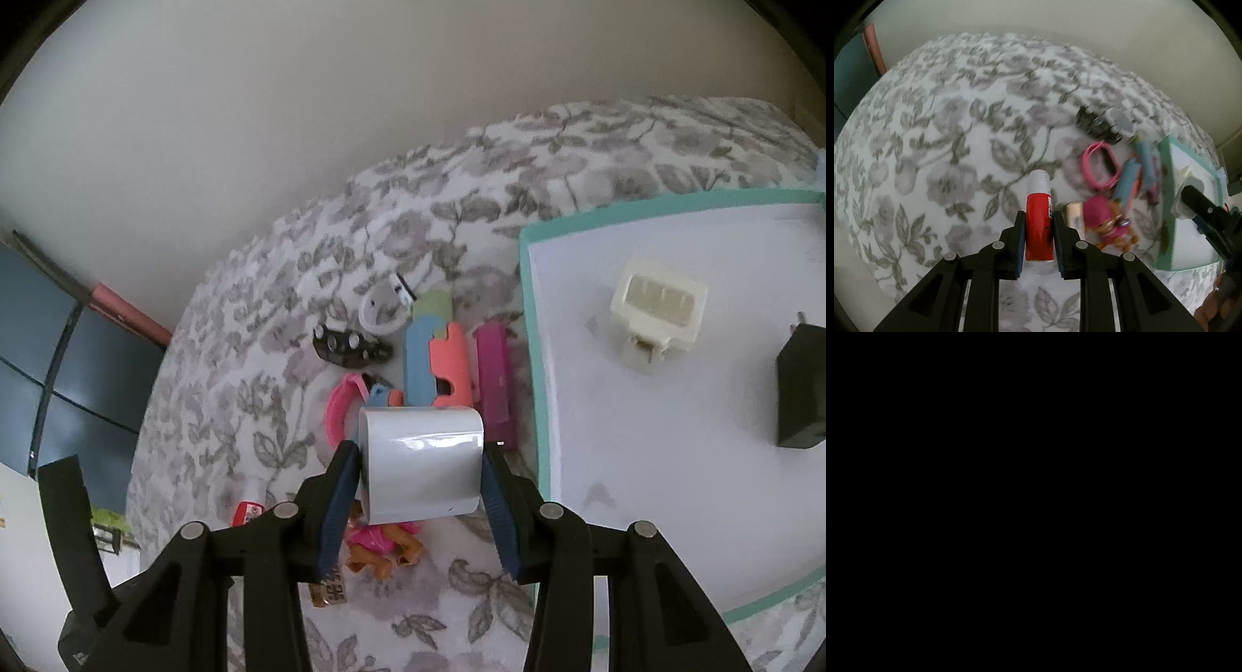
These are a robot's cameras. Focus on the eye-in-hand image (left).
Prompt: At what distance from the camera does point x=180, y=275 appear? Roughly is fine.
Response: ~0.86 metres

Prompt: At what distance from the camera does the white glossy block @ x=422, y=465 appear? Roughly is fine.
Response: ~0.10 metres

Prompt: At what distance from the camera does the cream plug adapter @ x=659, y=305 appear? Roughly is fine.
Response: ~0.13 metres

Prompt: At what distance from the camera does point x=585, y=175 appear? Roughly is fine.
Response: ~0.22 metres

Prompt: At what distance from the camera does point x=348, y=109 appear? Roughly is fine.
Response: ~0.40 metres

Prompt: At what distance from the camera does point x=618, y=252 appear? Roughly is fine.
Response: ~0.18 metres

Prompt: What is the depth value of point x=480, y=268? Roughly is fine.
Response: ~0.24 metres

